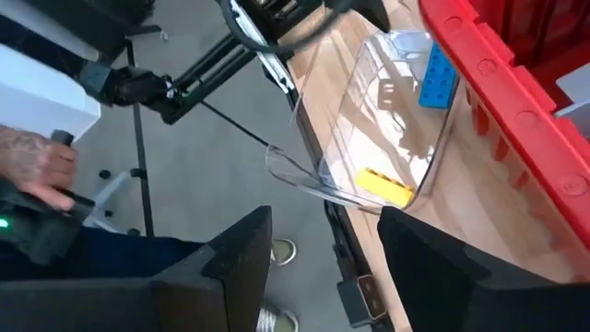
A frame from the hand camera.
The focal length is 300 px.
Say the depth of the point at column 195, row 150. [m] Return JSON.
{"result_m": 1.669}

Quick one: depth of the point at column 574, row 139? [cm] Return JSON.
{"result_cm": 13.4}

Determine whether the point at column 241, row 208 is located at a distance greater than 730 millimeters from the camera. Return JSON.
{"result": true}

